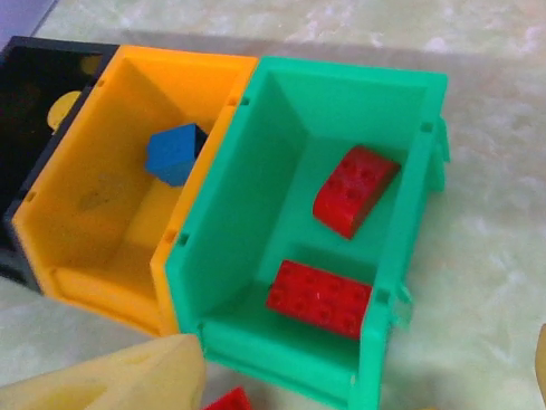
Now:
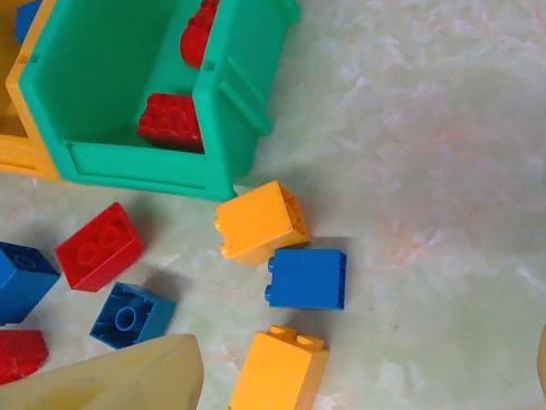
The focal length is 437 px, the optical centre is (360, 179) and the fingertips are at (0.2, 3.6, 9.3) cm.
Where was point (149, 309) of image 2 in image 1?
out of view
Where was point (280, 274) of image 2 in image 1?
out of view
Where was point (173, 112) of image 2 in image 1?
[308, 290]
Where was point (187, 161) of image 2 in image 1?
[331, 374]
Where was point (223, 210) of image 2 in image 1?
out of view
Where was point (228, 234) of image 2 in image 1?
out of view
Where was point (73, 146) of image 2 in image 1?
[204, 327]
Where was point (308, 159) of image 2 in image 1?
[451, 362]
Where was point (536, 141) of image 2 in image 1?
out of view
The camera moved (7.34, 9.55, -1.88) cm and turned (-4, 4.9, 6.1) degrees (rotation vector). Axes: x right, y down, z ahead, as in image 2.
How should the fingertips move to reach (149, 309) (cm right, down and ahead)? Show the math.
Same point in image 1: out of view, so can't triangulate
Depth by eye ≈ 25.2 cm
Right of the camera ≈ -12.3 cm
Down from the camera ≈ 7.6 cm
Offset = (right, down, depth) - fingertips = (-12.3, 7.6, 25.2) - (0.2, 3.6, 9.3) = (-12.5, 4.0, 15.9) cm
Between the fingers? no
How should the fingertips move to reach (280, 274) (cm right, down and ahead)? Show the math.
Same point in image 1: out of view, so can't triangulate
Depth by eye ≈ 23.9 cm
Right of the camera = (x - centre x) · depth / focal length = (280 - 360) · 23.9 / 437 = -4.4 cm
Down from the camera = (y - centre y) · depth / focal length = (274 - 179) · 23.9 / 437 = 5.2 cm
Offset = (right, down, depth) - fingertips = (-4.4, 5.2, 23.9) - (0.2, 3.6, 9.3) = (-4.6, 1.6, 14.6) cm
Between the fingers? no
